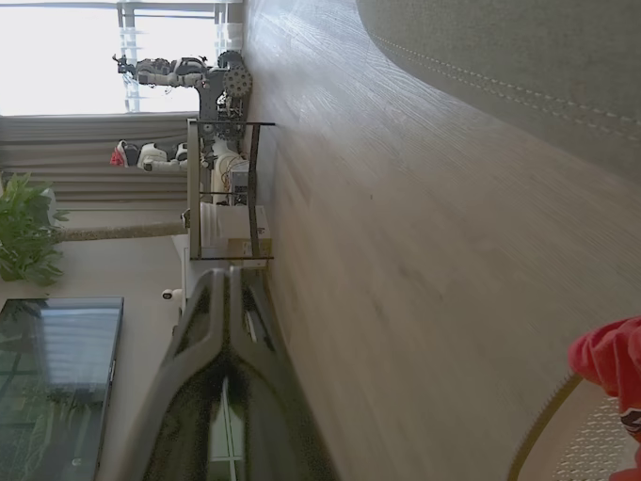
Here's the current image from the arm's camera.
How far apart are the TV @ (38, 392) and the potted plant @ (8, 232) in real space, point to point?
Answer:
Approximately 1.22 metres
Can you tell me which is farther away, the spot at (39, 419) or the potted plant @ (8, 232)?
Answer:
The potted plant @ (8, 232)
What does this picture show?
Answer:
A sideways view of a room with a wood-look floor, a dark gripper in front, a television, a leafy plant, curtains by a bright window, and robotic equipment in the background.
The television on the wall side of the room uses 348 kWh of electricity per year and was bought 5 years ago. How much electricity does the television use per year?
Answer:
The television uses 348 kWh per year.
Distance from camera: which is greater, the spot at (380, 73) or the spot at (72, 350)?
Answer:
The spot at (72, 350)
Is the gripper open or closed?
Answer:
The gripper is closed.
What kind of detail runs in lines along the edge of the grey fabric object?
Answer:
Stitching
